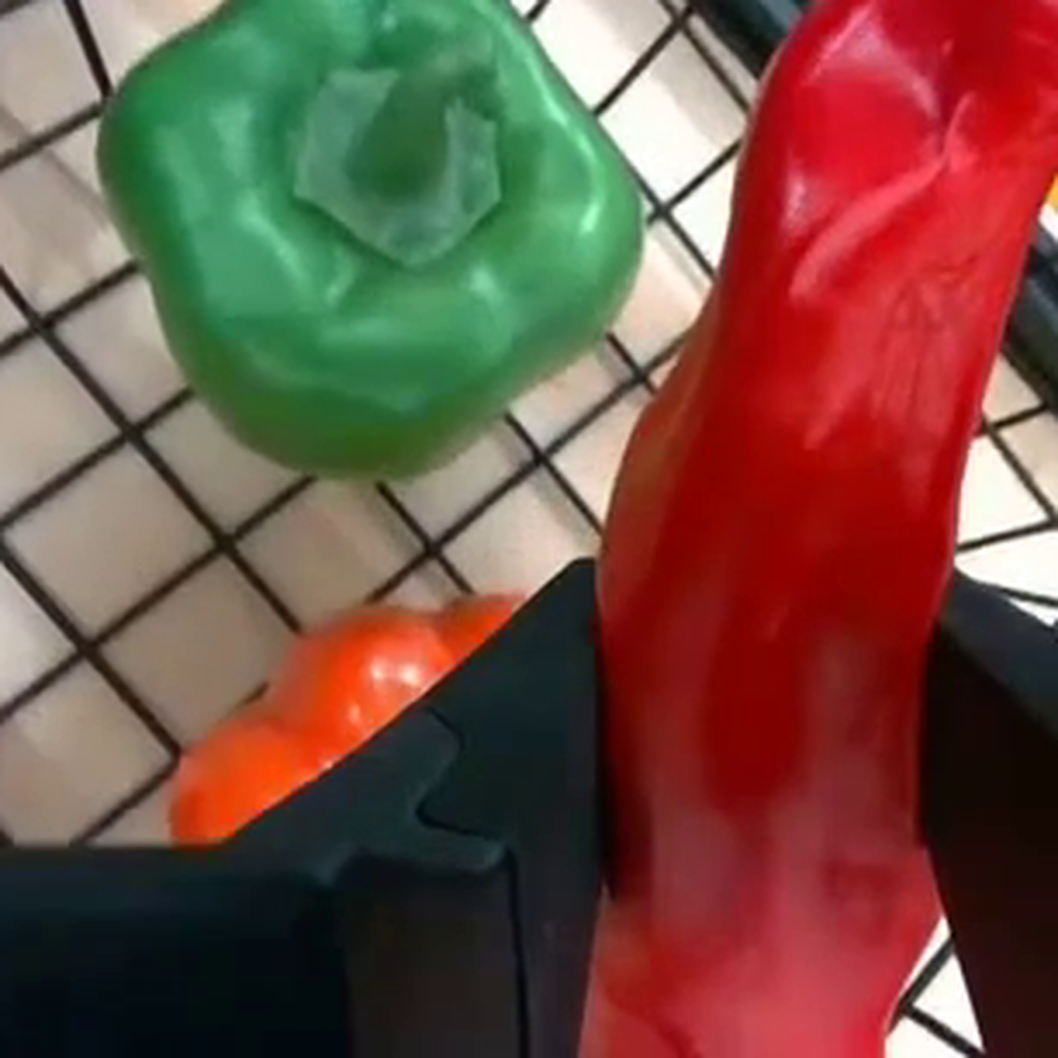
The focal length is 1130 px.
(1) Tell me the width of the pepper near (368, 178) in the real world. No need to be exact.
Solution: Around 7 centimeters.
